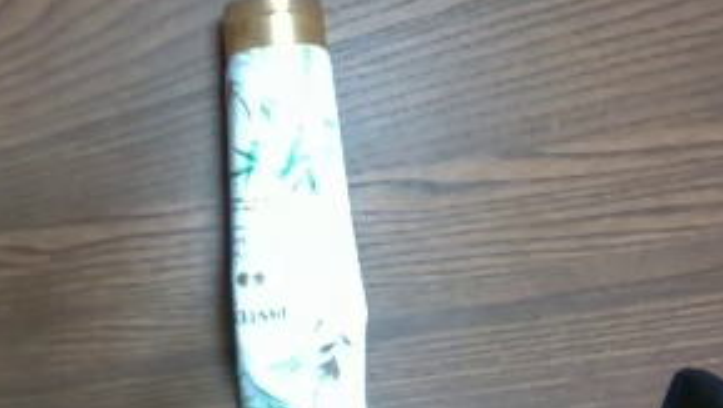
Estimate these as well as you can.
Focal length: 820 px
### i need the depth for the point at (x=306, y=294)
Roughly 36.0 cm

### How far is the point at (x=98, y=254) located from the point at (x=611, y=396)?
Roughly 25.9 cm

### What's the distance from my viewpoint to the point at (x=389, y=118)?
Roughly 41.5 cm

